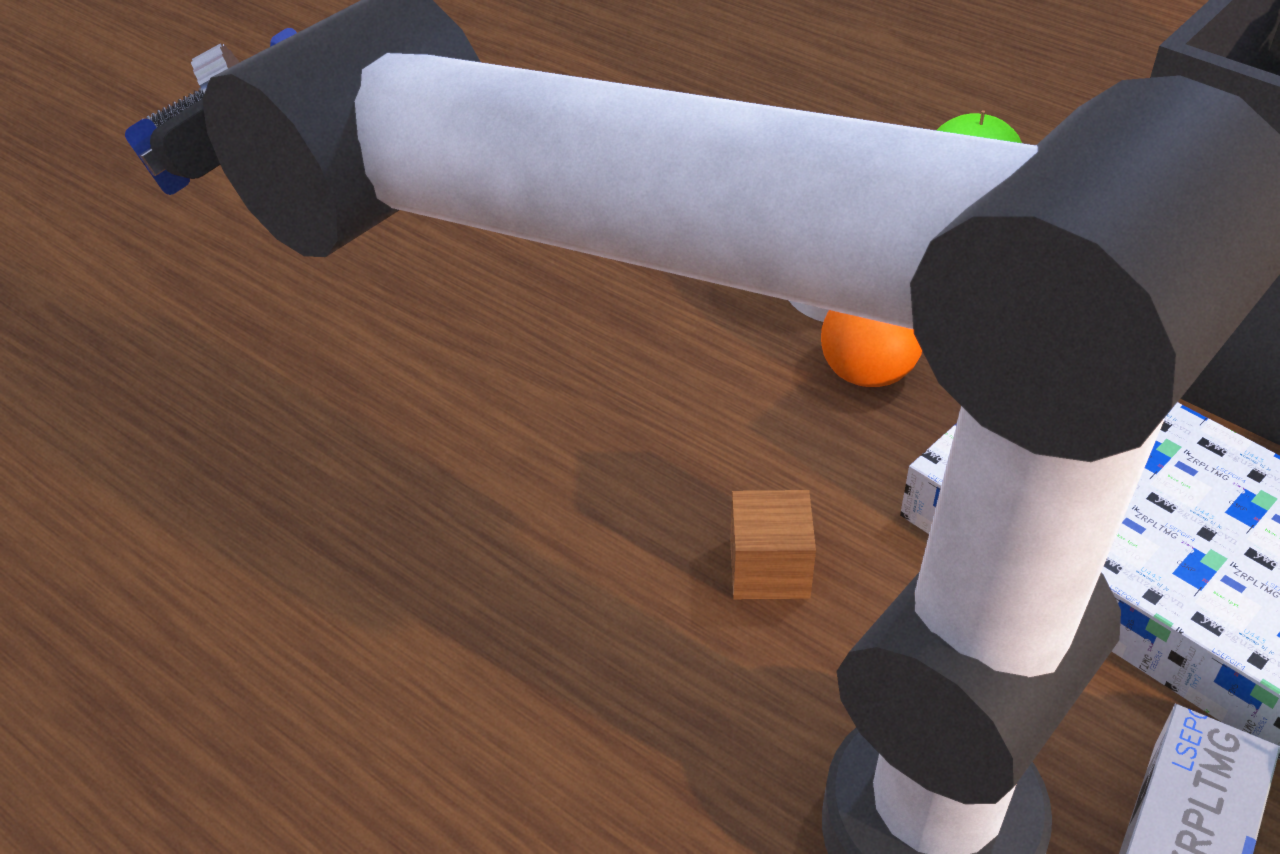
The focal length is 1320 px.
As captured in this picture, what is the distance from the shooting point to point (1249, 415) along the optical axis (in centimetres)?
80.3

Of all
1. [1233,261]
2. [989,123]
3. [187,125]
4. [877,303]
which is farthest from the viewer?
[989,123]

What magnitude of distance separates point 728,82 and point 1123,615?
1.959ft

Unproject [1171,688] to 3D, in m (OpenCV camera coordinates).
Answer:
(0.275, 0.135, 0.682)

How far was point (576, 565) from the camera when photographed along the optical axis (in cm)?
74.9

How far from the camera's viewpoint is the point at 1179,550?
69.1cm

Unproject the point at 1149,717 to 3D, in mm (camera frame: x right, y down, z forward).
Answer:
(260, 148, 673)

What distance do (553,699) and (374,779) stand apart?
9.8cm

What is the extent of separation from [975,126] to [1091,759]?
0.465m

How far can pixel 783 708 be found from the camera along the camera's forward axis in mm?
681

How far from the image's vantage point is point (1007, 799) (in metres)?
0.566

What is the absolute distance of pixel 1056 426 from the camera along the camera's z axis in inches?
14.51

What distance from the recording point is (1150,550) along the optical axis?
691mm

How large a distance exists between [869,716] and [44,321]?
659mm

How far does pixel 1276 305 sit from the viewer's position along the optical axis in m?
0.749

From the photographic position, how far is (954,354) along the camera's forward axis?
37.9cm

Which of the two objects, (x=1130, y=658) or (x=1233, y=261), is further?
(x=1130, y=658)

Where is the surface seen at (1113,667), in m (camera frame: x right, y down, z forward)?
(0.249, 0.127, 0.694)

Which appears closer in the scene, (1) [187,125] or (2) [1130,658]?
(1) [187,125]

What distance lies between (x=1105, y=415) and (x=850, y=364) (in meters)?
0.460

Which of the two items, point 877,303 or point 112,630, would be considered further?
point 112,630

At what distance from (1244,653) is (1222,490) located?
10.8 centimetres

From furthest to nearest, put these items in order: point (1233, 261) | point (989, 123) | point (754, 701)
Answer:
point (989, 123), point (754, 701), point (1233, 261)
